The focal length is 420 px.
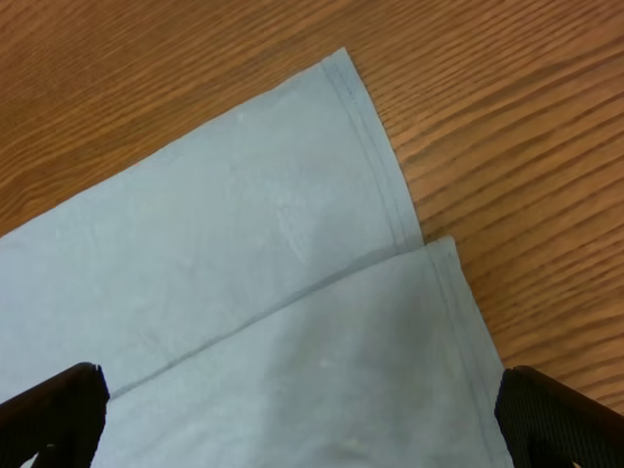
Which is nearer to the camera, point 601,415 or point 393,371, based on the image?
point 601,415

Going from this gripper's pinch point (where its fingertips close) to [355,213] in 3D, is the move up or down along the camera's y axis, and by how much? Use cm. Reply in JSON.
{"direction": "up", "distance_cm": 4.6}

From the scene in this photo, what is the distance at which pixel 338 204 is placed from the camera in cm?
24.0

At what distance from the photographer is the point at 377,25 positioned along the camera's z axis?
0.783 feet

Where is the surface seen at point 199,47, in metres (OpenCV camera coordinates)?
(-0.069, -0.115, 0.257)

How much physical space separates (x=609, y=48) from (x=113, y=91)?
0.285m

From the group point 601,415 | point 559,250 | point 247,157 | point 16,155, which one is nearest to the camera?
point 601,415

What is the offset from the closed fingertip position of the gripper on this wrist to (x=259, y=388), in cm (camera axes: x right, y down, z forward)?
(-2.8, 5.5, 15.0)

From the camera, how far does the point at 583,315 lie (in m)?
0.216

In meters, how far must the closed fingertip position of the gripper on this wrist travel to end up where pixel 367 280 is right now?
0.145

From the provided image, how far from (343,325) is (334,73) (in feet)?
0.472

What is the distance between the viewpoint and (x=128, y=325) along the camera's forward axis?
0.261 metres

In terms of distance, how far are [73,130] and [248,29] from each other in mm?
132

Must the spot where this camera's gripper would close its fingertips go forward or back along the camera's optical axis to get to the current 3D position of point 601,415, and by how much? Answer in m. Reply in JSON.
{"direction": "back", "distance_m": 0.026}

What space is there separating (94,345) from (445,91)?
0.856 ft

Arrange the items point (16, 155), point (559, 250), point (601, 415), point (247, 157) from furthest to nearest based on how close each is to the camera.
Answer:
1. point (16, 155)
2. point (247, 157)
3. point (559, 250)
4. point (601, 415)

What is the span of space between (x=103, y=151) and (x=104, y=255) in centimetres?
6.7

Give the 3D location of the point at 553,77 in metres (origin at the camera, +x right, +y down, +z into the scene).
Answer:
(0.126, -0.082, 0.222)

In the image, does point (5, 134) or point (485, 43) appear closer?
point (485, 43)

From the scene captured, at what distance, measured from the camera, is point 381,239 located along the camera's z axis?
23.5 centimetres

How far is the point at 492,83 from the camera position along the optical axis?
0.746 feet

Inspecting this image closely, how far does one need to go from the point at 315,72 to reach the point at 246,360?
17.3 centimetres

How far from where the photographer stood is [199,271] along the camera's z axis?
25.3cm

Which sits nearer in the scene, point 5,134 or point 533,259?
point 533,259

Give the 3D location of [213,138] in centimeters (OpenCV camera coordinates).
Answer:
(-6.0, -5.8, 25.4)

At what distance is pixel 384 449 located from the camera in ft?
0.757

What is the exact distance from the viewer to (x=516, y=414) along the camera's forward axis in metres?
0.089
